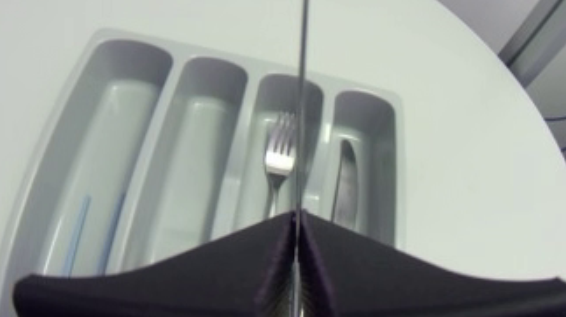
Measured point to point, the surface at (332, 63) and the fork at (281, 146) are 134 mm apart.
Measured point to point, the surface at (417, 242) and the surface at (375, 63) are 212 mm apart.
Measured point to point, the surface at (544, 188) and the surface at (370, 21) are 304 mm apart.
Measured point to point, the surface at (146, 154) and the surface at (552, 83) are 916 mm apart.
